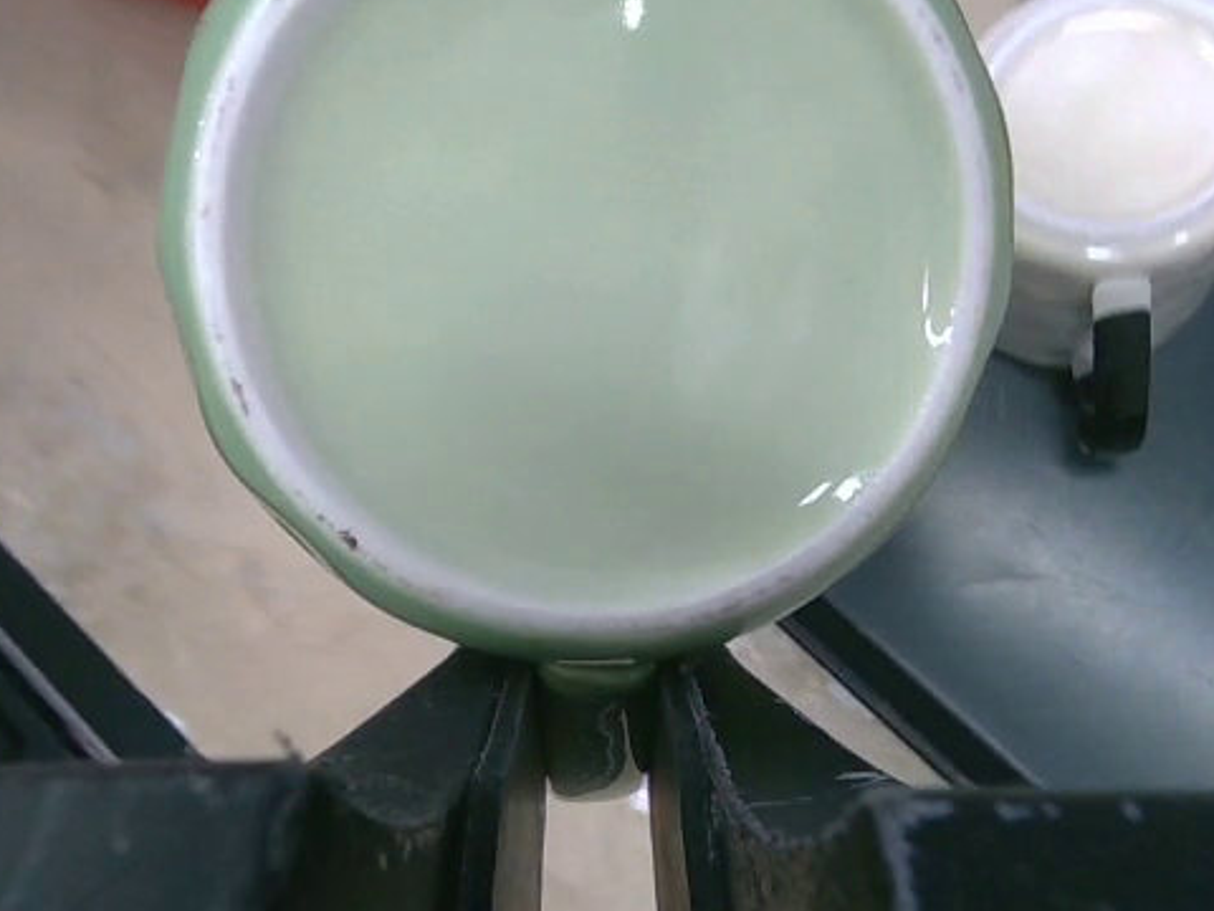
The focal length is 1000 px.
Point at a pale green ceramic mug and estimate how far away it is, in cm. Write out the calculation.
Position in the image: (585, 213)
Edge pixels: (163, 260), (1007, 260)
Apparent span = 1007 - 163 = 844 px
Real span ~ 7.8 cm
Depth = focal length * real span / apparent span = 1000 * 7.8 / 844 = 9.2 cm
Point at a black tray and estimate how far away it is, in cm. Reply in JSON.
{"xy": [1141, 618], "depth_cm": 30.3}
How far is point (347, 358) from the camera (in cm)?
8.5
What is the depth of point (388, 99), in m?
0.083
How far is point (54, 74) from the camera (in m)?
0.487
